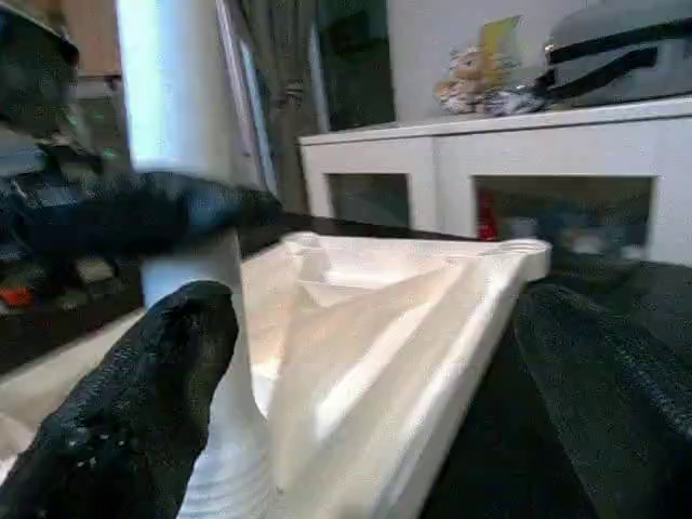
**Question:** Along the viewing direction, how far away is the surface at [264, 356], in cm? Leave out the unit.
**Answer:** 40.3

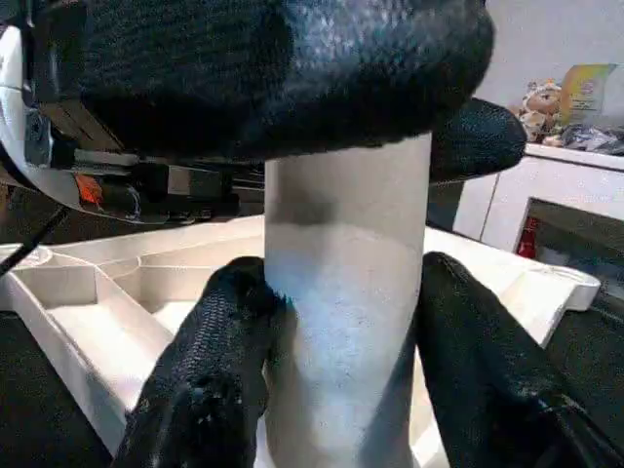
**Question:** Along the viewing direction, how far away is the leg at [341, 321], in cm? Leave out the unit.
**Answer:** 8.0

